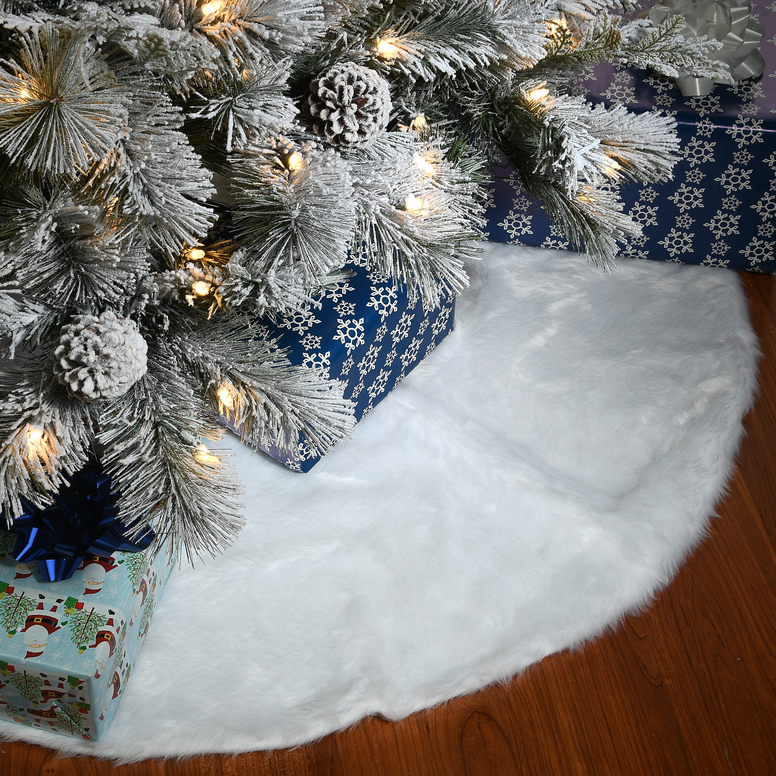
Q: What's the camera depth reading for the pine cone located at 99,356 (inches)? No need to be exact. Reply in plain English.
A: Depth: 29 inches.
Q: How far away does point 538,407 sit from the point where this was shot (inches)? No need to be exact. Reply in plain English.
A: 44 inches, roughly.
Q: How much is the distance from the pine cone located at 99,356 to the wrapped present located at 359,342 (inches)? No need to be exact. Reply in plain English.
A: About 11 inches, straight-line.
Q: the camera and the wrapped present located at 359,342 less than 20 inches apart?
A: no
Q: For this image, determine the depth of point 722,5. Answer in inches. No need to be exact. Reply in plain English.
A: The camera is 45 inches from point 722,5.
